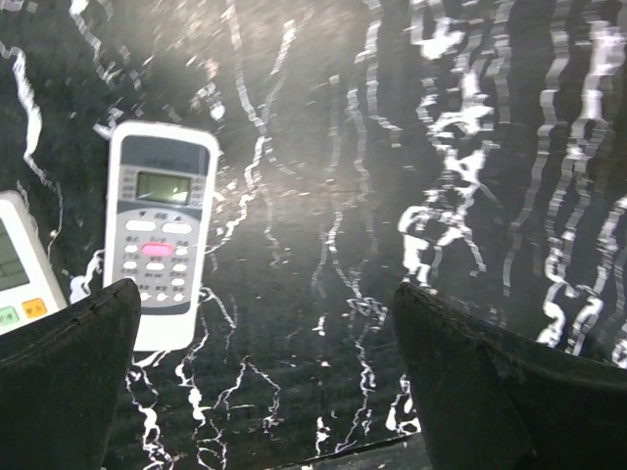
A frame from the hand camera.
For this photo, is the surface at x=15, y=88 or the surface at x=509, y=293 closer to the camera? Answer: surface at x=15, y=88
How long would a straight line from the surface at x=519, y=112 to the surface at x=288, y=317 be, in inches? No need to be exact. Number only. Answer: 8
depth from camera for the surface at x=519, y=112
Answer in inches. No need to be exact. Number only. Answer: 12
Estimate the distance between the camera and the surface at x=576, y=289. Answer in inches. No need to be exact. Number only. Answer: 15
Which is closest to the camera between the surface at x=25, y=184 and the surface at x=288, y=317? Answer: surface at x=25, y=184
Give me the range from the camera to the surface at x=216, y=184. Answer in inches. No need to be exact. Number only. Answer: 9
